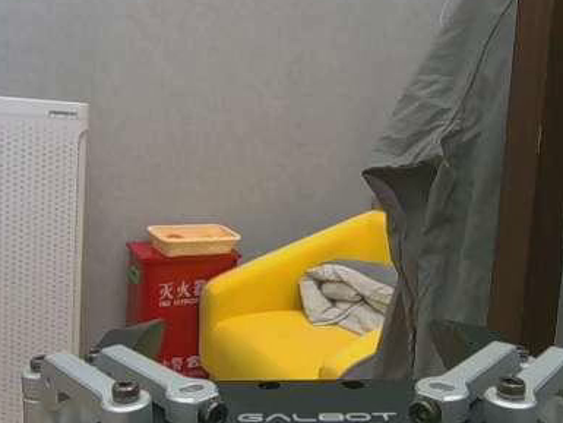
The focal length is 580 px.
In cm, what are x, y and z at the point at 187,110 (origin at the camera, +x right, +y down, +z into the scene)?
(-32.7, -35.3, 200.5)

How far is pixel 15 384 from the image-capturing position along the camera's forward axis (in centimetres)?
151.1

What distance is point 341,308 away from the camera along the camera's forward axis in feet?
6.086

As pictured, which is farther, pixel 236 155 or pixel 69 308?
pixel 236 155

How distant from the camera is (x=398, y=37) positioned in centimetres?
240.7

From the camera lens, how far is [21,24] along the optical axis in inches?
66.90

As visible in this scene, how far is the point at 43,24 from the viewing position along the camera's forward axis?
1.729m

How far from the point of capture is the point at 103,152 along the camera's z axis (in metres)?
1.883

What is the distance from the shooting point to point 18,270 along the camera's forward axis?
1.525 meters

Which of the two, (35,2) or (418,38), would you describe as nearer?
(35,2)

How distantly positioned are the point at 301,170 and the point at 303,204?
0.135 meters

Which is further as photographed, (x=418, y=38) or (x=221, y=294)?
(x=418, y=38)

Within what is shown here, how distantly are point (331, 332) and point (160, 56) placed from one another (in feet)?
3.492

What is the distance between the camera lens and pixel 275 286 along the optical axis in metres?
1.945

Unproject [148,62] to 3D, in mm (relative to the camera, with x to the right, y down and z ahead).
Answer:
(-445, -499, 1910)

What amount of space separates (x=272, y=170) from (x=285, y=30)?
528mm

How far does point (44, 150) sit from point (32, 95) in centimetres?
33.5

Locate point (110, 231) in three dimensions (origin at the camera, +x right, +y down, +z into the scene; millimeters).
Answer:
(-577, 69, 1935)

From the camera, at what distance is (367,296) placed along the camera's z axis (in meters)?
1.798

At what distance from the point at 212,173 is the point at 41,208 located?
2.291 ft

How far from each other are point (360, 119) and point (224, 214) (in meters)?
0.705
